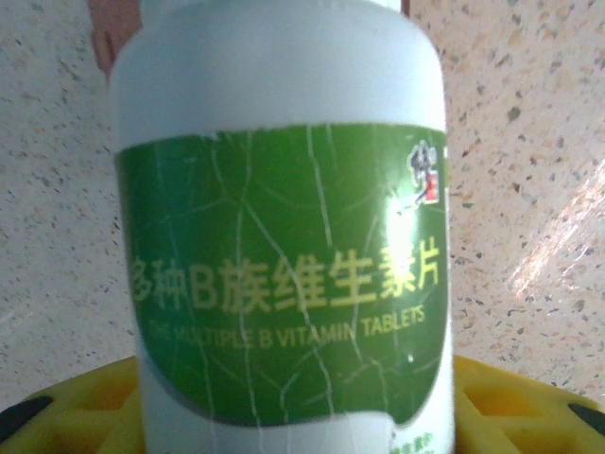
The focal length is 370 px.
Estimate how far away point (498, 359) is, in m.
0.141
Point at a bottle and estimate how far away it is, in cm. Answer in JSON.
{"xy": [280, 125], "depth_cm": 4.3}
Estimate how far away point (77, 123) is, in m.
0.152
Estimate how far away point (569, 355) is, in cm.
13.3
